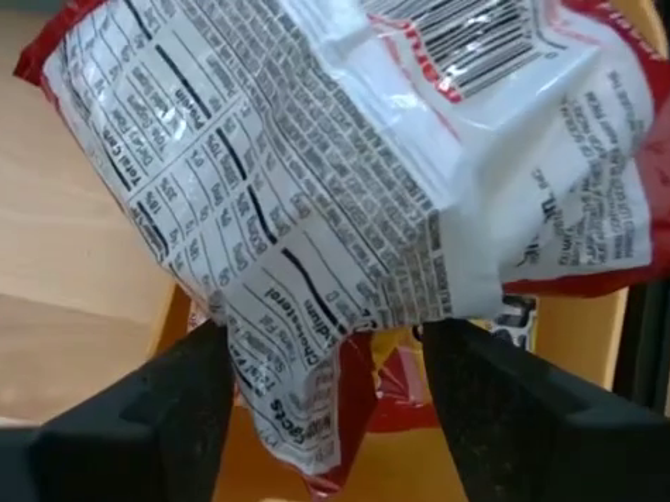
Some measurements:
**Question:** Give the horizontal offset in the image from the fingertips to the red-and-white packet at [402, 168]. (Unit: centimeters) Count left as positive.
**Answer:** -0.8

